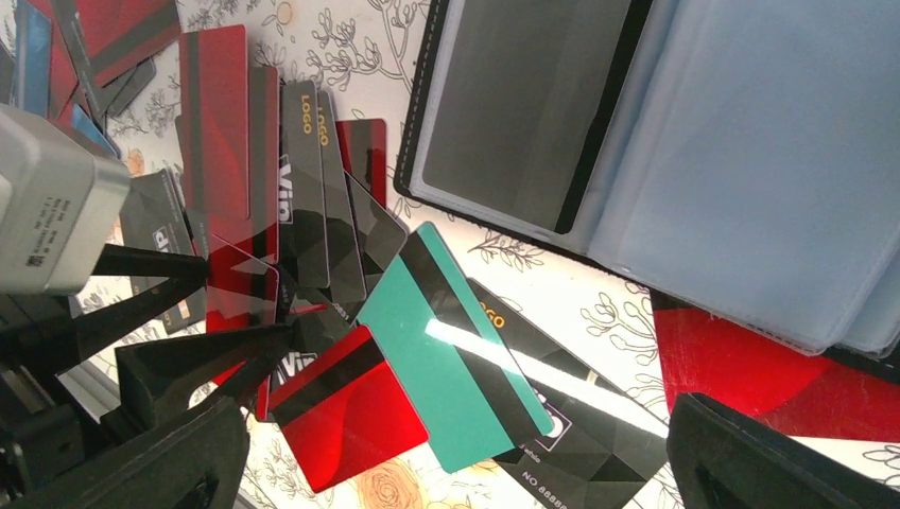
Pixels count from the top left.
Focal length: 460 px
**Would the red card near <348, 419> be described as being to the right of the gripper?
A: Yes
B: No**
B

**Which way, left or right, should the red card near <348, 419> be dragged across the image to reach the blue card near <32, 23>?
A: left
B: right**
A

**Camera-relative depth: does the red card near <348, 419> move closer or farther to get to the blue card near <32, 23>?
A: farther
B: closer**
A

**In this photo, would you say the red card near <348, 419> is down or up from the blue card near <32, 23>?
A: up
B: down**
B

